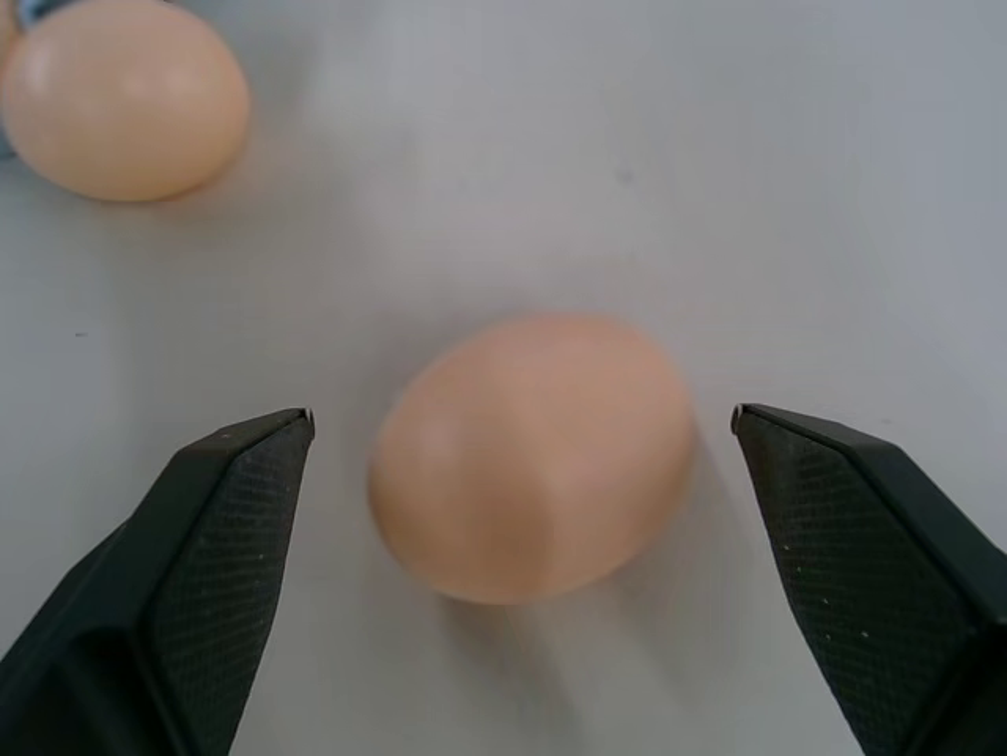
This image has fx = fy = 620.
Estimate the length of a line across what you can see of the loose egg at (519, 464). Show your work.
Actual size ~ 5.7 cm
Edge pixels: (380, 535), (684, 382)
Apparent size = sqrt((684 - 380)**2 + (535 - 382)**2) = 340 px
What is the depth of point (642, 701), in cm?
10.0
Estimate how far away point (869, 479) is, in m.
0.069
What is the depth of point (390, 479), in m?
0.096
